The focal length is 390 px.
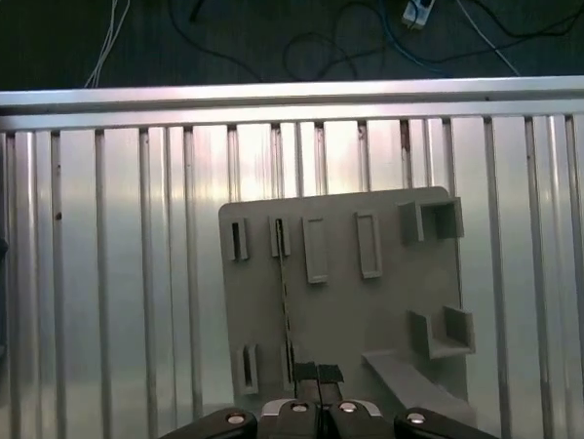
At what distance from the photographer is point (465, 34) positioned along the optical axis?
4.073ft

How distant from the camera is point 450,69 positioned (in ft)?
4.030

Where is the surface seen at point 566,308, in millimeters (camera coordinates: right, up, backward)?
(255, -83, -354)

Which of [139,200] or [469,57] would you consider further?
[469,57]

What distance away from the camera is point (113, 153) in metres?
0.348

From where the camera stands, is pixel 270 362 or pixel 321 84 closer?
pixel 270 362

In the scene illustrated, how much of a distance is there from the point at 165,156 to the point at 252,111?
89 millimetres

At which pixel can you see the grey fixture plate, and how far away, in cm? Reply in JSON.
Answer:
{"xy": [388, 310], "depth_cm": 34.0}

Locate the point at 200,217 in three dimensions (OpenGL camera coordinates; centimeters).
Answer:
(-8.2, 0.2, -34.7)

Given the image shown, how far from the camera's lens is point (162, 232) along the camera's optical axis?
0.345 m

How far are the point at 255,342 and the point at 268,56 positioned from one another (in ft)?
3.489

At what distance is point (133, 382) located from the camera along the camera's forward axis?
334 mm

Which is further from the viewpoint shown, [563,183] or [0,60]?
[0,60]

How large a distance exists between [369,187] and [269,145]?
0.098m

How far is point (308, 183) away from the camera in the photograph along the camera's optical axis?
35.2 cm

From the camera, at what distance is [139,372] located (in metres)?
0.335

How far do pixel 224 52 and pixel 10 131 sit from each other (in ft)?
3.152

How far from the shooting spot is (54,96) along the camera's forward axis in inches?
13.57
